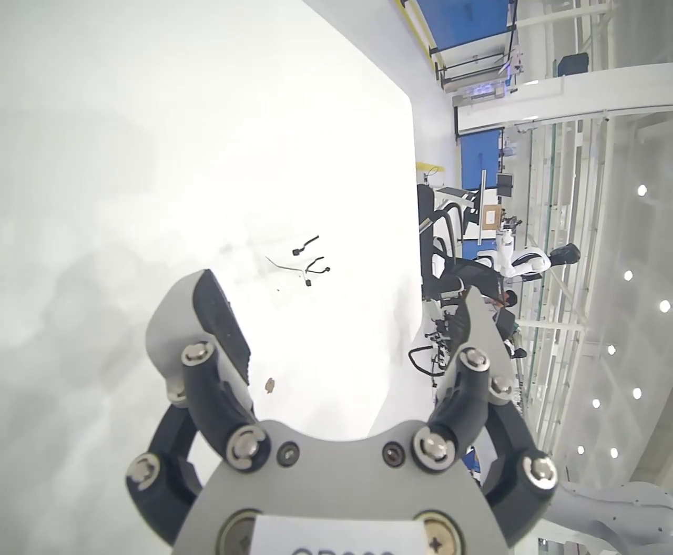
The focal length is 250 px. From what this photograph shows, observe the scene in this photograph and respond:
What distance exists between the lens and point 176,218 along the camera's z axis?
14.8 centimetres

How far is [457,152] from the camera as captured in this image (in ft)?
16.520

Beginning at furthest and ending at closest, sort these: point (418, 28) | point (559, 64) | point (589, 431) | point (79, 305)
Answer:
point (589, 431) > point (559, 64) > point (418, 28) > point (79, 305)

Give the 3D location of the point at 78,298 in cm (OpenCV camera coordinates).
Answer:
(-12.3, 1.0, 11.0)

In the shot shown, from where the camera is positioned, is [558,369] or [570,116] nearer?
[570,116]

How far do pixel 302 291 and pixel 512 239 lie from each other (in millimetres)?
2423

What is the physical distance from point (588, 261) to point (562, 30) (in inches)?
151.73

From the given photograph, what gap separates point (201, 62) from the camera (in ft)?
0.497

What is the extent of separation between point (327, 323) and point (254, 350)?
0.113 metres

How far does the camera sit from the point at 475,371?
7.8 centimetres

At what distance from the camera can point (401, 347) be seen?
22.91 inches

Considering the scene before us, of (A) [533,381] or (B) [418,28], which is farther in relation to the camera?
(A) [533,381]

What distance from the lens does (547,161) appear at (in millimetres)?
4488

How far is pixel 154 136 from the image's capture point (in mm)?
134

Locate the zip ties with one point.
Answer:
(306,270)

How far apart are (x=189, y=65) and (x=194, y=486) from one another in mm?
212

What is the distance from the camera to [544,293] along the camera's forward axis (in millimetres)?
5002

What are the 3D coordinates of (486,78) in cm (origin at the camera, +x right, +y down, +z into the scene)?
(222.7, -310.2, 368.6)
